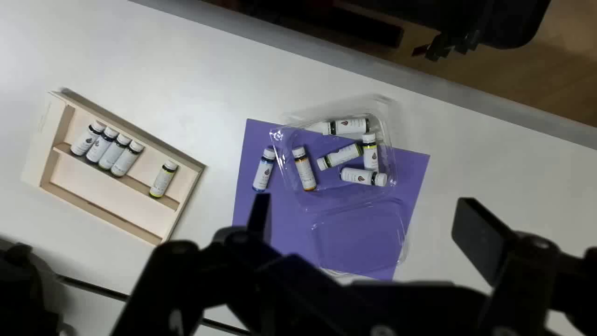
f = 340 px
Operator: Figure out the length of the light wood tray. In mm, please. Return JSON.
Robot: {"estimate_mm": 286}
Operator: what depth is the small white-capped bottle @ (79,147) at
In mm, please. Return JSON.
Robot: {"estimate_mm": 607}
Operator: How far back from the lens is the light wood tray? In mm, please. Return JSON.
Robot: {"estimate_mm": 653}
